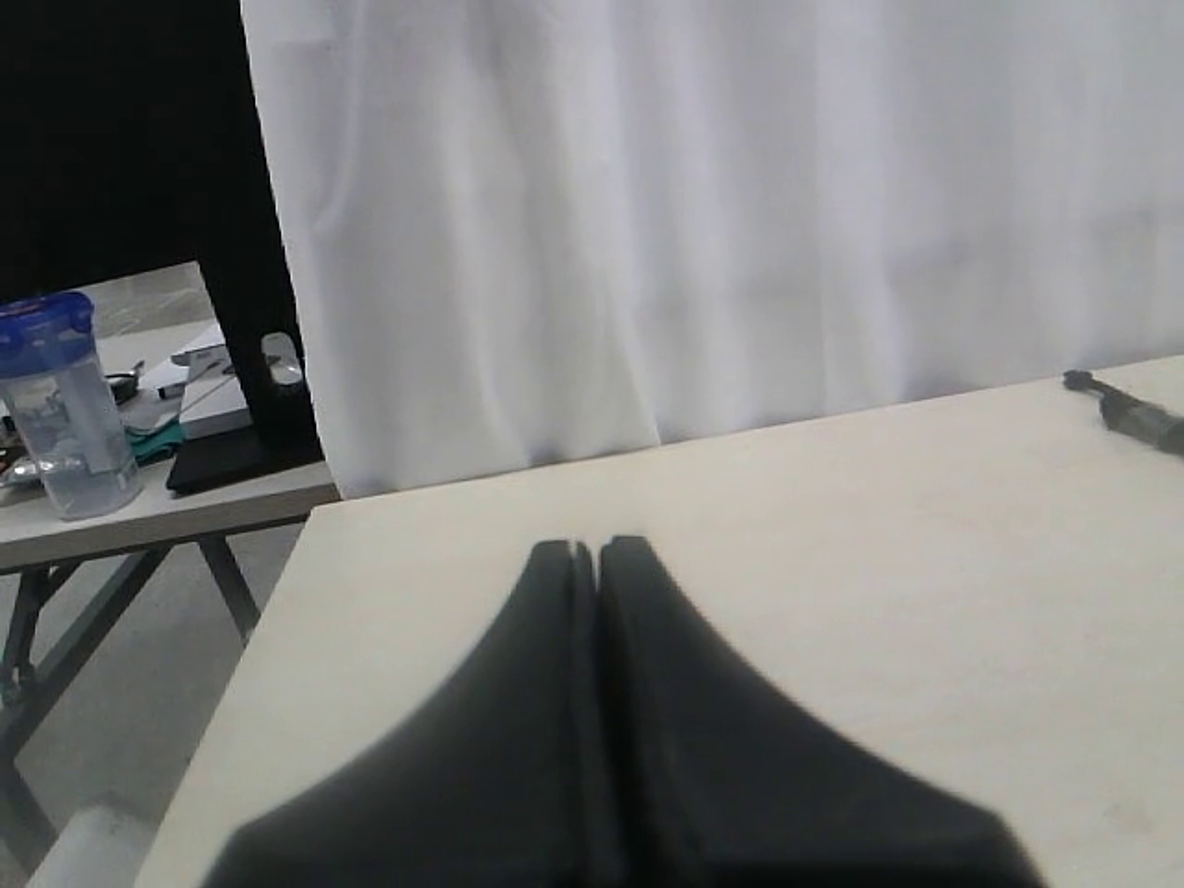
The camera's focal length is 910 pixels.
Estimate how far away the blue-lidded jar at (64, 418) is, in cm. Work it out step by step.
True span ~ 18.8 cm
Edges: (32, 300), (92, 517)
Apparent span = sqrt((92 - 32)**2 + (517 - 300)**2) = 225 px
Depth = focal length * true span / apparent span = 910 * 18.8 / 225 = 76.0 cm
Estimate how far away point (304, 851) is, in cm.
5.3
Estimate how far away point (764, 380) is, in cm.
69.0
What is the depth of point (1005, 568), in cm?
48.4
